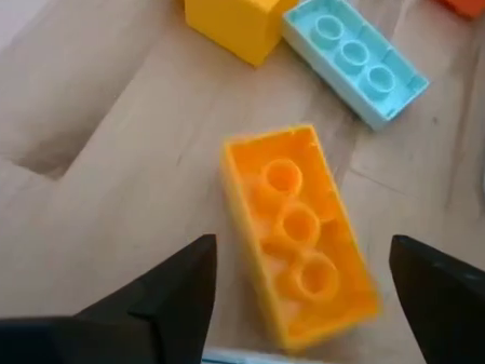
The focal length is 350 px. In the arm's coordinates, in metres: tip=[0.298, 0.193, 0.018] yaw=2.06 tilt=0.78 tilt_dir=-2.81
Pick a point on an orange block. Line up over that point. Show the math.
Orange block: at (297, 247)
Where the gripper would land: (307, 249)
Gap right in the picture ≈ -0.004 m
Gap up in the picture ≈ 0.000 m
Picture right, in the arm's axes = (cos(yaw), sin(yaw)) = (cos(2.06), sin(2.06)) = (-0.470, 0.883)
Picture up, in the arm's axes = (-sin(yaw), cos(yaw)) = (-0.883, -0.470)
Move = gap right · picture right + gap up · picture up = -0.004 · (-0.470, 0.883) + 0.000 · (-0.883, -0.470) = (0.002, -0.004) m
Target = tip + move = (0.298, 0.193) + (0.002, -0.004) = (0.300, 0.189) m
Distance to move = √(0.002² + (-0.004)²) = 0.004 m
Lined up before the move (within 0.02 m)? 0.004 < 0.02, so yes
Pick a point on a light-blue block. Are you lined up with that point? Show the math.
Light-blue block: at (354, 56)
Where the gripper would land: (307, 249)
Gap right in the picture ≈ 0.025 m
Gap up in the picture ≈ 0.084 m
Picture right, in the arm's axes = (cos(yaw), sin(yaw)) = (cos(2.06), sin(2.06)) = (-0.470, 0.883)
Picture up, in the arm's axes = (-sin(yaw), cos(yaw)) = (-0.883, -0.470)
Move = gap right · picture right + gap up · picture up = 0.025 · (-0.470, 0.883) + 0.084 · (-0.883, -0.470) = (-0.086, -0.017) m
Target = tip + move = (0.298, 0.193) + (-0.086, -0.017) = (0.212, 0.176) m
Distance to move = √((-0.086)² + (-0.017)²) = 0.088 m
Lined up (within 0.02 m)? 0.088 ≥ 0.02, so no
